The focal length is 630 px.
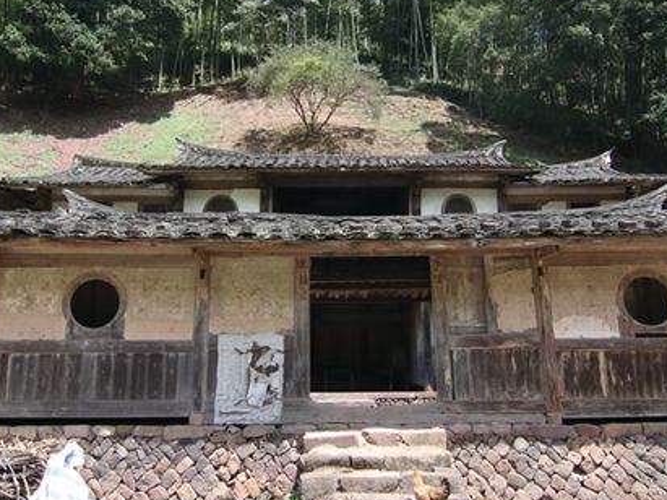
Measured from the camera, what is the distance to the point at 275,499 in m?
8.44

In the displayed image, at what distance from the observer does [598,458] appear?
884 centimetres

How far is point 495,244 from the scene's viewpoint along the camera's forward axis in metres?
9.00

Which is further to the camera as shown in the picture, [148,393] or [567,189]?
[567,189]

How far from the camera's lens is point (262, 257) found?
9.78m

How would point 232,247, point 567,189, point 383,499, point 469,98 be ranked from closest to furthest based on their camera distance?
point 383,499, point 232,247, point 567,189, point 469,98

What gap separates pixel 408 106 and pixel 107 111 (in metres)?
19.7

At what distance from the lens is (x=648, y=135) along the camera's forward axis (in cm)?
3409

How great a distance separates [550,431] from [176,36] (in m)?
40.1

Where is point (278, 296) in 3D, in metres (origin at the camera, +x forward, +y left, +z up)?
(9.70, 0.85, -0.72)

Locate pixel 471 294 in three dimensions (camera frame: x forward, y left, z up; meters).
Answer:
(9.70, -2.11, -0.70)

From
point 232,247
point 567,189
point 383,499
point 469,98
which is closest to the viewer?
point 383,499

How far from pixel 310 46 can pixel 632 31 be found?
17050 mm

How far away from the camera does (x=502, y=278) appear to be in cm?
972

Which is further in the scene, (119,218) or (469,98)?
(469,98)

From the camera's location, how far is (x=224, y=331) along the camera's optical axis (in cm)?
951

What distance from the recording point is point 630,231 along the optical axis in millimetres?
8574

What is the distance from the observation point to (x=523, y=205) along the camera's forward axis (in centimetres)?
1648

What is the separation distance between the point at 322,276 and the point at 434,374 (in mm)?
2950

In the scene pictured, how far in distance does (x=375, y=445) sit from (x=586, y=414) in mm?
3138

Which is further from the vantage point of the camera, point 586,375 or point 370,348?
point 370,348

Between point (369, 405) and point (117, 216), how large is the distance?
4736 mm

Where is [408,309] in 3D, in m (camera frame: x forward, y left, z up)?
(15.90, -1.88, -1.51)
